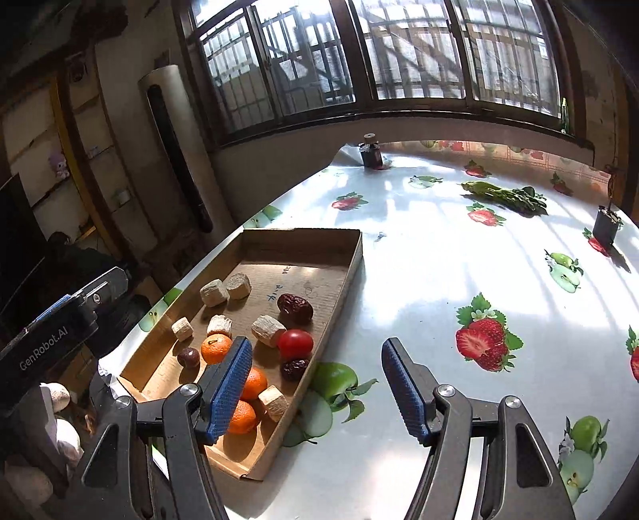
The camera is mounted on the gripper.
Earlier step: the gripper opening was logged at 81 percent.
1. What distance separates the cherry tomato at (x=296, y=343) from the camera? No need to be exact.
21cm
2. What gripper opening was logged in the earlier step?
The gripper opening was logged at 81 percent.
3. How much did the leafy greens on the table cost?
The photo doesn't show what the greens cost, so I can't tell.
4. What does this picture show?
A gripper reaches over a shiny, fruit-patterned tablecloth towards a shallow cardboard box holding small orange fruits, a red tomato, dark wrinkled fruits and pale blocks.
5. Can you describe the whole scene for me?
A table with a glossy cloth printed with strawberries and green fruit stands near a row of barred windows. On it are a cardboard box of small food items and pale blocks, a bunch of green leaves and two small dark containers. Black gripper fingers with blue pads come in from the bottom, and shelves stand in the dim area on the left.
